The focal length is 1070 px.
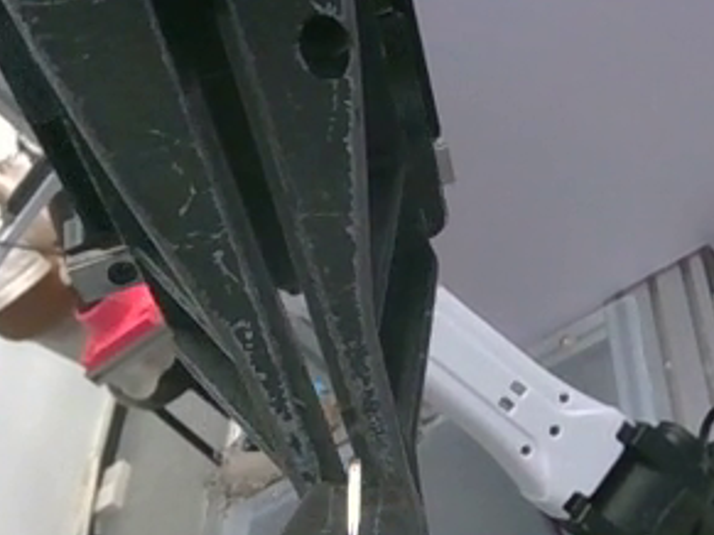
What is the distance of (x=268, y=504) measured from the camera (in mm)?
1056

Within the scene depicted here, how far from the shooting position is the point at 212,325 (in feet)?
0.534

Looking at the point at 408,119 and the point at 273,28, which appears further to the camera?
the point at 408,119

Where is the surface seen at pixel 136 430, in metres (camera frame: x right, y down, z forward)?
(-0.672, 0.504, 3.255)

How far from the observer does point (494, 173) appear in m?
0.821

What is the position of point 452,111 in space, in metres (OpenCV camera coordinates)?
(0.071, -0.112, 0.792)

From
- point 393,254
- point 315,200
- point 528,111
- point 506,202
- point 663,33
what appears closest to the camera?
point 315,200

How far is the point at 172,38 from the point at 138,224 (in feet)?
0.100

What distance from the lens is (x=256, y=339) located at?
0.509 ft

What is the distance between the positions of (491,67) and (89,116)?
63.1 cm

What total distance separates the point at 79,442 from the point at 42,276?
1764mm

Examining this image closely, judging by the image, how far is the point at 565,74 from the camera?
0.762m

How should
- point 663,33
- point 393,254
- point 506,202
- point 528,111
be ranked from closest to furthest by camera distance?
point 393,254
point 663,33
point 528,111
point 506,202

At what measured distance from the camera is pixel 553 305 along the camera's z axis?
2.938 feet

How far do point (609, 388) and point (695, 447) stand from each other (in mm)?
261

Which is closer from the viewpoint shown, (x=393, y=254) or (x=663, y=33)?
(x=393, y=254)

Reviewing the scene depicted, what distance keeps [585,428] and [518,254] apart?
0.325 m

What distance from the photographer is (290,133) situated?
15.8 cm

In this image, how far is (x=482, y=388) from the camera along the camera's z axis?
554 mm

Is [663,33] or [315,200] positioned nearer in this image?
[315,200]

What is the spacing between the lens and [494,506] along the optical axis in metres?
0.822

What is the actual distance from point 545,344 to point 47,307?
89.3 cm

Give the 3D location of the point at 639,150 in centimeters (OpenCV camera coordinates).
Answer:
(21.0, -8.5, 79.4)
